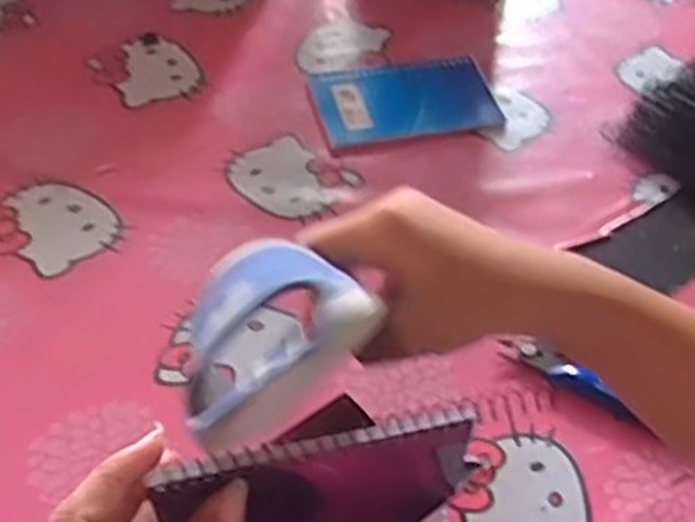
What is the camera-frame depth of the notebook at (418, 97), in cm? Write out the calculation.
Edges: (317, 112), (491, 91)
Real size across the line of sight ≈ 13.0 cm
Size in pixels = √((491 - 317)² + (112 - 91)²) = 175 px
Focal length ≈ 850 px
Distance from the camera = focal length × real size / size in pixels = 850 × 13.0 / 175 = 63.1 cm
